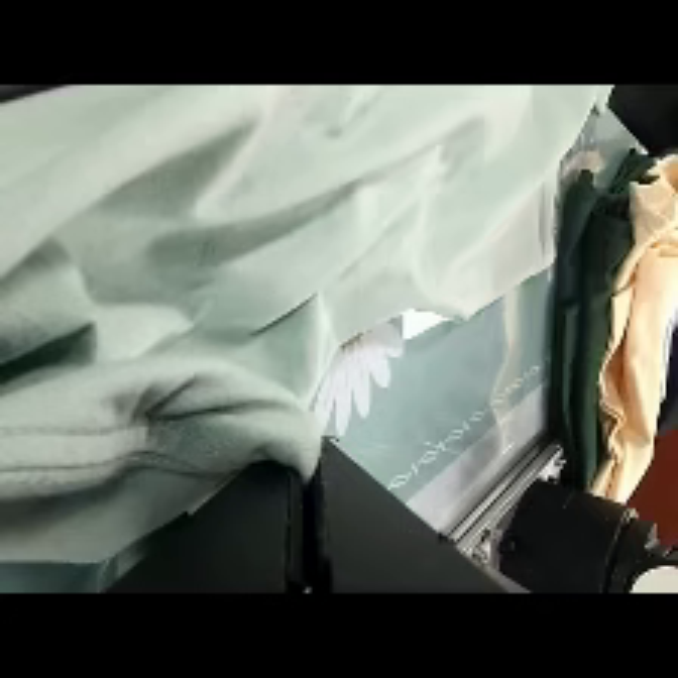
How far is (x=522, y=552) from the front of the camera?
0.51 metres

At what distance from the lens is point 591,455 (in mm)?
626

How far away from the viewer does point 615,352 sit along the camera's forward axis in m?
0.62

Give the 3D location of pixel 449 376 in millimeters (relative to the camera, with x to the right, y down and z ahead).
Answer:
(80, 16, 437)

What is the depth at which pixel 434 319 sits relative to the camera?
405 mm

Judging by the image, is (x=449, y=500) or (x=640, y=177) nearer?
(x=449, y=500)

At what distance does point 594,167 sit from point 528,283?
5.99 inches

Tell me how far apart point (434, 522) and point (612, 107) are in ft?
1.28

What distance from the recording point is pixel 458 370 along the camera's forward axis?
17.59 inches

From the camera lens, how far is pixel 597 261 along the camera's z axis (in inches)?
21.97

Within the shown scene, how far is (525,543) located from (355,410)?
0.767 ft

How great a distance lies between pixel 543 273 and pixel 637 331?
12.9 cm

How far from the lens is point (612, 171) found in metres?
0.64

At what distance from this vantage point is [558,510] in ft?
1.73

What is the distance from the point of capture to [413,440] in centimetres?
41.2

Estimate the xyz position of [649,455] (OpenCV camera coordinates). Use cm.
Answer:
(31.0, 9.7, 67.5)

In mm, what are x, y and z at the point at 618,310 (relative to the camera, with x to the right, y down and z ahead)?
(246, -33, 591)

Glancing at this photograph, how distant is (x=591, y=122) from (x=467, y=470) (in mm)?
299

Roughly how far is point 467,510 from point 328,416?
8.24 inches

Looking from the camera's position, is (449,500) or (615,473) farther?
(615,473)
